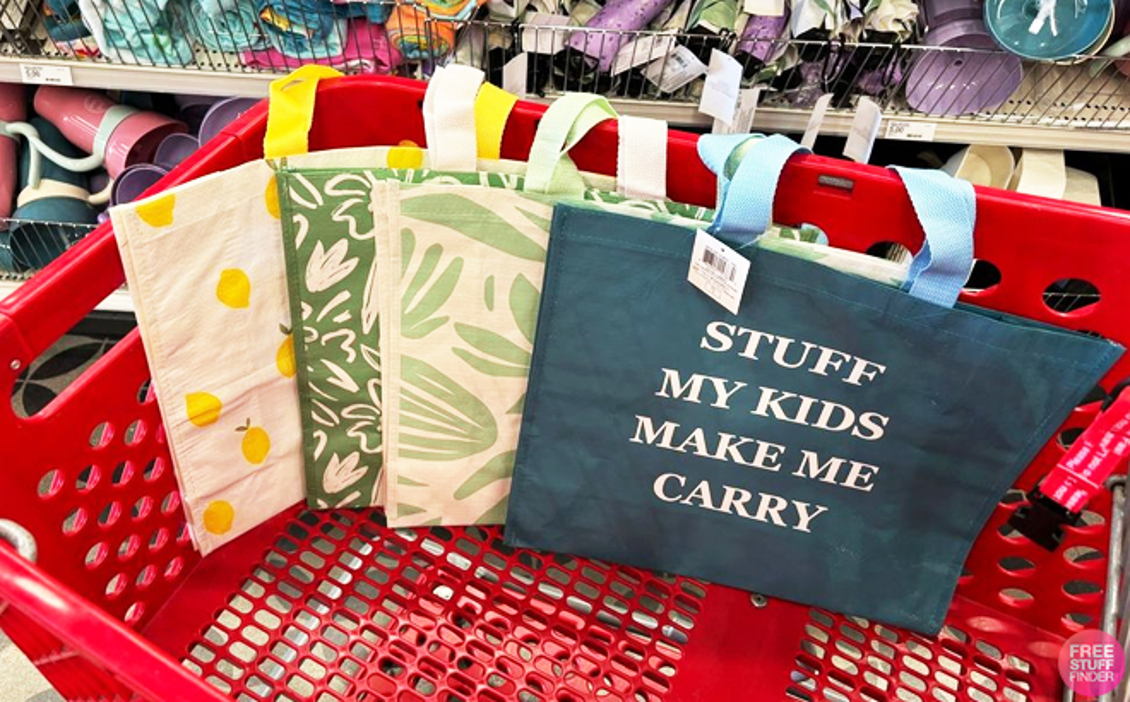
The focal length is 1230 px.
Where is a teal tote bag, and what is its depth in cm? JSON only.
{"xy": [783, 404], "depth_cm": 102.5}
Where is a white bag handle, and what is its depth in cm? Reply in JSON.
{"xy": [452, 118], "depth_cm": 102.5}
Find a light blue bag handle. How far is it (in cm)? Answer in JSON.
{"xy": [921, 187], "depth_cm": 96.9}
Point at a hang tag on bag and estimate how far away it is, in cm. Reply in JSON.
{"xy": [718, 271], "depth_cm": 96.3}
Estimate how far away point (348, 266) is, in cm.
106.8
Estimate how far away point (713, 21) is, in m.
1.300
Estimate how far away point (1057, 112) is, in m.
1.416
